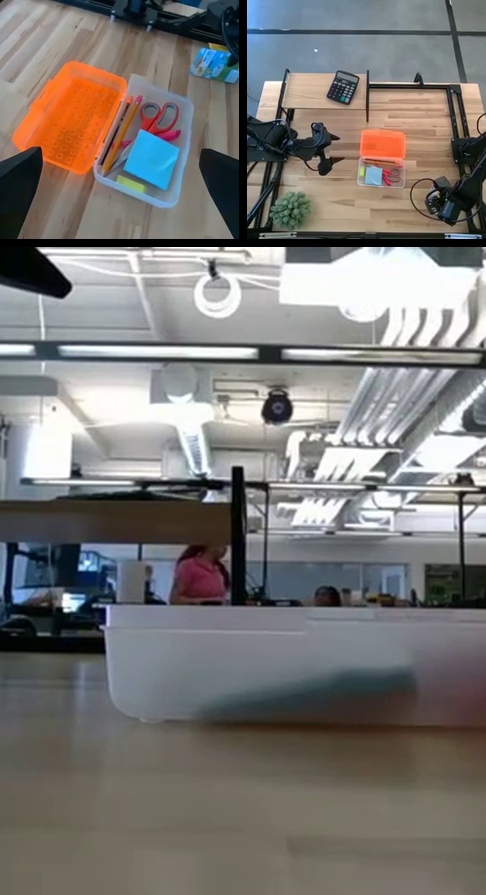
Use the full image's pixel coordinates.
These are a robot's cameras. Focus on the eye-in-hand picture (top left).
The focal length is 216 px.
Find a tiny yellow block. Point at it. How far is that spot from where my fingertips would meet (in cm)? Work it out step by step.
Where the fingertips would meet: at (126, 159), depth: about 11.0 cm
Tiny yellow block: at (131, 184), depth: about 34.1 cm
Forward = object depth - fingertip depth = 34.1 - 11.0 = 23.1 cm
Right of the fingertips: about 2.9 cm
Down from the fingertips: about 8.0 cm
Total distance = sqrt(forward^2 + right^2 + down^2) = sqrt(23.1^2 + 2.9^2 + 8.0^2) = 24.6 cm
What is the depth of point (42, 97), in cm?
40.2
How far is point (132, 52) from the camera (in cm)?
54.3
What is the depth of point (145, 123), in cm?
39.9
